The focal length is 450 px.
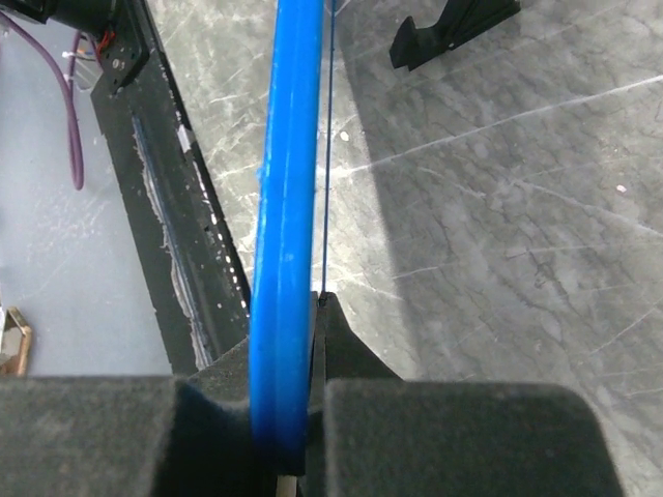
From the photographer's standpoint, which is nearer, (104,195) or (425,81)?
(425,81)

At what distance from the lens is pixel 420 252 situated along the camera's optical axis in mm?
279

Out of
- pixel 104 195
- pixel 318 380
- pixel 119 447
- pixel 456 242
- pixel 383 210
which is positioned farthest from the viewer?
pixel 104 195

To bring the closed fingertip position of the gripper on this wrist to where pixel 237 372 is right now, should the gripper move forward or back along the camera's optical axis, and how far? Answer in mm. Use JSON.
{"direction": "back", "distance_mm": 69}

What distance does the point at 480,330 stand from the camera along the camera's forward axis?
0.26m

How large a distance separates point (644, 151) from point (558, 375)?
0.12 meters

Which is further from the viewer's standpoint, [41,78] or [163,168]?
[41,78]

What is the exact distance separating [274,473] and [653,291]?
0.21m

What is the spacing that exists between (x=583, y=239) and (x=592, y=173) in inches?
1.32

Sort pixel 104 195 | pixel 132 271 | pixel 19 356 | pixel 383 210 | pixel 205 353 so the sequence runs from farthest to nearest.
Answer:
pixel 19 356 > pixel 104 195 > pixel 132 271 > pixel 205 353 > pixel 383 210

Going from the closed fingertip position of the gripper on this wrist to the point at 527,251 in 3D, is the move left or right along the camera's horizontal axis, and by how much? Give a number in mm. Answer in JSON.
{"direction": "right", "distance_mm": 112}

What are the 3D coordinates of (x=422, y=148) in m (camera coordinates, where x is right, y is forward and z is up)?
(0.057, 0.280, 0.062)

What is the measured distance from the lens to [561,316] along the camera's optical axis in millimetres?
231

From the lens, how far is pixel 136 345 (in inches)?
18.03

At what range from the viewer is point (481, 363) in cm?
25.3

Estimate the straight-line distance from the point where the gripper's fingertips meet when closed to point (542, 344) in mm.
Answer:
149

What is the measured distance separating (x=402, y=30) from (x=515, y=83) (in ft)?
0.23

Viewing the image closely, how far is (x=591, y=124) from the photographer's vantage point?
22.6 cm

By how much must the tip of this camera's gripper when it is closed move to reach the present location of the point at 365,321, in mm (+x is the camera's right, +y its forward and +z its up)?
(29, 151, -31)

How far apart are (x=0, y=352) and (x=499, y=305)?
71.3cm

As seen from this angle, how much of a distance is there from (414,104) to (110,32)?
40.2 cm

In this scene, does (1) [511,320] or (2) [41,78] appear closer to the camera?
(1) [511,320]

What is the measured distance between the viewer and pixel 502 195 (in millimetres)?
250

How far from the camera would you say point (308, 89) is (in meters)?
0.07

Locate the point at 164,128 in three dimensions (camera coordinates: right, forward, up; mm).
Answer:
(-168, 447, 120)

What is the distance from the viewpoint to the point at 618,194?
21.8 cm

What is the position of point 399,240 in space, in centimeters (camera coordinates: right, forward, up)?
(4.3, 28.7, 0.5)
